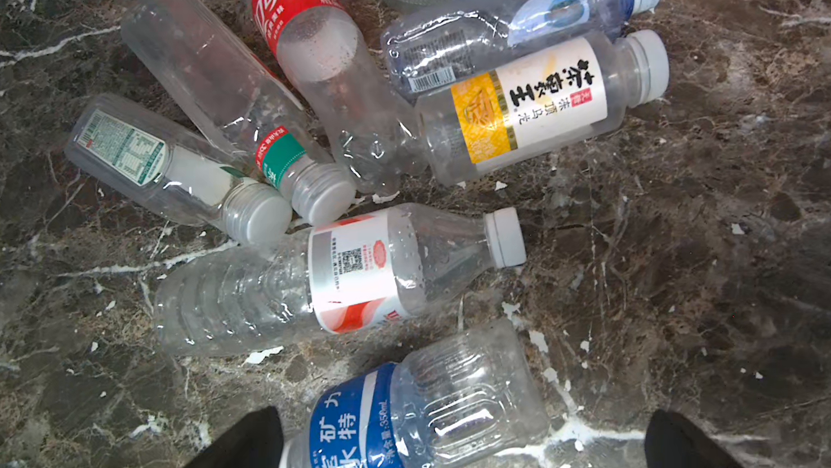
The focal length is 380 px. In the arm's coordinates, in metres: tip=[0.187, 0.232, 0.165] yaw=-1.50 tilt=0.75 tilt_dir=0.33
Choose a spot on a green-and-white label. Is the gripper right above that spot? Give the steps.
Green-and-white label: pixel (160, 162)
Where the gripper would land: (506, 368)
Offset right in the image ≈ -0.225 m
Offset up in the image ≈ 0.119 m
Image right, in the arm's axes = (cos(yaw), sin(yaw)) = (cos(-1.50), sin(-1.50)) = (0.071, -0.997)
Image up, in the arm's axes = (-sin(yaw), cos(yaw)) = (0.997, 0.071)
Move = offset right × image right + offset up × image up = -0.225 × (0.071, -0.997) + 0.119 × (0.997, 0.071) = (0.103, 0.233) m
Goal = tip + move = (0.187, 0.232) + (0.103, 0.233) = (0.290, 0.465) m
Length of the move = √(0.103² + 0.233²) = 0.255 m
Lined up (within 0.02 m)? 0.255 ≥ 0.02, so no
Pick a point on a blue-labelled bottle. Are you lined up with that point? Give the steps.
Blue-labelled bottle: pixel (393, 435)
Where the gripper would land: (506, 368)
Offset right in the image ≈ -0.054 m
Offset up in the image ≈ -0.028 m
Image right, in the arm's axes = (cos(yaw), sin(yaw)) = (cos(-1.50), sin(-1.50)) = (0.071, -0.997)
Image up, in the arm's axes = (-sin(yaw), cos(yaw)) = (0.997, 0.071)
Move = offset right × image right + offset up × image up = -0.054 × (0.071, -0.997) + (-0.028) × (0.997, 0.071) = (-0.032, 0.052) m
Goal = tip + move = (0.187, 0.232) + (-0.032, 0.052) = (0.155, 0.284) m
Length of the move = √((-0.032)² + 0.052²) = 0.061 m
Lined up (within 0.02 m)? 0.061 ≥ 0.02, so no
